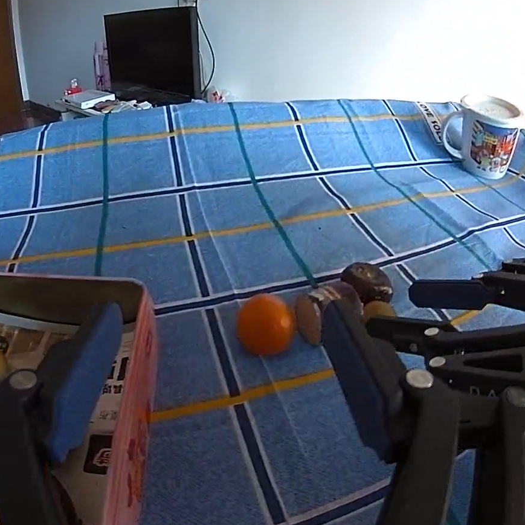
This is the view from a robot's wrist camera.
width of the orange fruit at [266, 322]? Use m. around 0.033 metres
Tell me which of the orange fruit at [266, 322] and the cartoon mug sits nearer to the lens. the orange fruit
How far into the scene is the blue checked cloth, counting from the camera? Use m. around 0.356 metres
